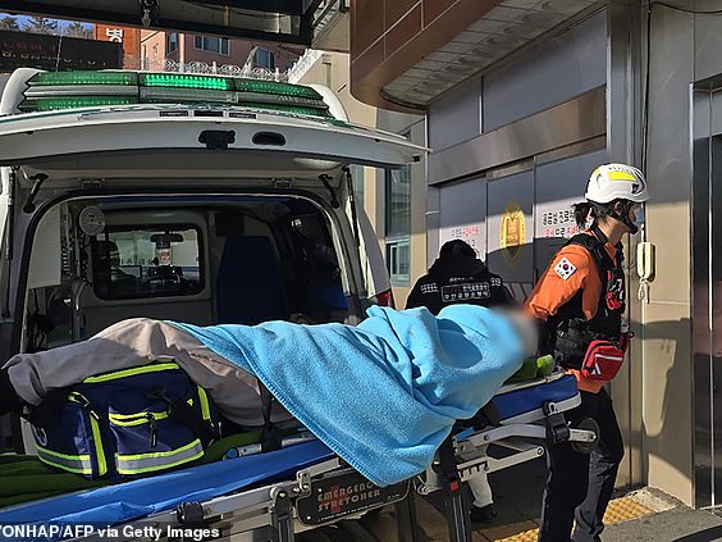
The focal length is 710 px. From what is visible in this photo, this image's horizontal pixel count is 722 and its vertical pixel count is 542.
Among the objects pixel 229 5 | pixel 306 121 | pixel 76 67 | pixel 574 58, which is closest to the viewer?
pixel 306 121

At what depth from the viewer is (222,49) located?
3447 cm

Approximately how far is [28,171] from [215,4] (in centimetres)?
397

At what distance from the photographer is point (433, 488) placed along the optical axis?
2.19 metres

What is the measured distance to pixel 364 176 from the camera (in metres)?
11.7

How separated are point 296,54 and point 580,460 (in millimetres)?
15980

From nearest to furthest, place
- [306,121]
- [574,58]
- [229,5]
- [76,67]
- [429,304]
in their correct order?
[306,121] → [429,304] → [574,58] → [229,5] → [76,67]

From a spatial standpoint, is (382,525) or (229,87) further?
(229,87)

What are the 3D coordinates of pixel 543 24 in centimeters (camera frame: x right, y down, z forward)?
(146, -196, 561)

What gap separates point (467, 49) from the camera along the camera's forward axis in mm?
6242

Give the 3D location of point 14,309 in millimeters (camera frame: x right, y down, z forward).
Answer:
(-1480, 164, 3051)

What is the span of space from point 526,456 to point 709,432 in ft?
8.73

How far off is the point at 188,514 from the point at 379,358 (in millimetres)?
670

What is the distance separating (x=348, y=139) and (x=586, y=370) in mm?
1681

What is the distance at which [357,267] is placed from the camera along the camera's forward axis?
373 cm

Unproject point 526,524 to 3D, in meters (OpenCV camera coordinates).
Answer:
(1.07, 1.63, 4.52)

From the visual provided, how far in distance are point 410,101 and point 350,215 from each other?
15.9 ft

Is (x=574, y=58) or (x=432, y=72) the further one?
(x=432, y=72)

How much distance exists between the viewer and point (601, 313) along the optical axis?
356cm

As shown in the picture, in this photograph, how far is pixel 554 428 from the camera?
2456mm

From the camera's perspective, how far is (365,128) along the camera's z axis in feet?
9.77

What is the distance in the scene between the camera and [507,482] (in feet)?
17.4
